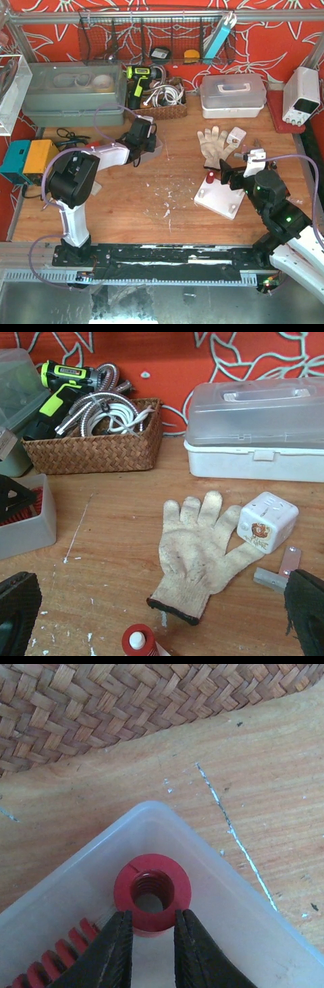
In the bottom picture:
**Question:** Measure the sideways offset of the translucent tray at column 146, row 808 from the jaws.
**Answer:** Left 0.2 in

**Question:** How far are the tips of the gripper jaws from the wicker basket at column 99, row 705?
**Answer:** Around 4.8 in

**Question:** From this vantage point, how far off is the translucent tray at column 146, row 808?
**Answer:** Around 6.8 in

